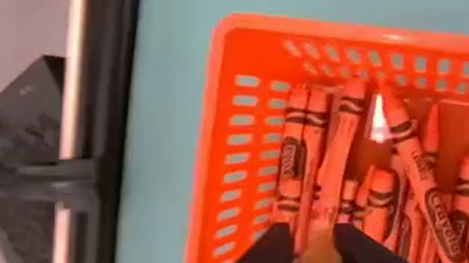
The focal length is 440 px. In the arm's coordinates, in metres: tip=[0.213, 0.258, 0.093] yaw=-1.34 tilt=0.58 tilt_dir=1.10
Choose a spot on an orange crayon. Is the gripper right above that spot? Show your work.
Orange crayon: pixel (378, 213)
Spot straight below the gripper: (368, 224)
Gap right in the picture ≈ 0.003 m
Gap up in the picture ≈ 0.003 m
Picture right, in the arm's axes = (cos(yaw), sin(yaw)) = (cos(-1.34), sin(-1.34)) = (0.229, -0.973)
Picture up, in the arm's axes = (-sin(yaw), cos(yaw)) = (0.973, 0.229)
Move = gap right × picture right + gap up × picture up = 0.003 × (0.229, -0.973) + 0.003 × (0.973, 0.229) = (0.004, -0.002) m
New position = tip + move = (0.213, 0.258) + (0.004, -0.002) = (0.217, 0.256) m
Length of the move = √(0.004² + (-0.002)²) = 0.004 m
Lined up (within 0.02 m)? 0.004 < 0.02, so yes
